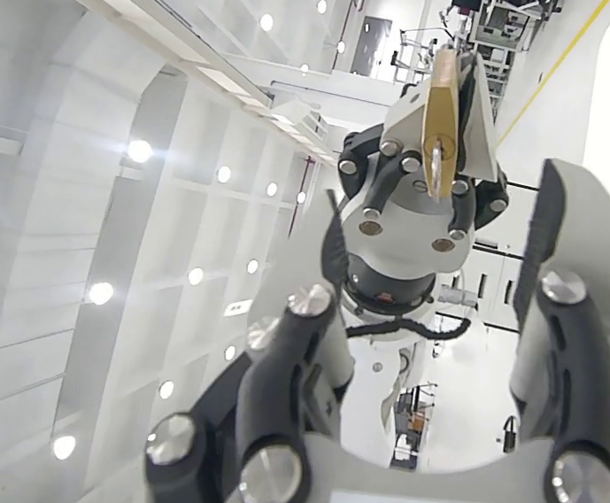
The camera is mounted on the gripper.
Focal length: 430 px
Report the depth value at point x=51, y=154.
It's about 14.1 ft away.
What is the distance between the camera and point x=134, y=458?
It's about 22.4 ft away.
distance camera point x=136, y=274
The camera is 18.6 ft from point x=136, y=274.
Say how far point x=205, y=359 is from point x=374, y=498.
Straight line: 26.3 ft.
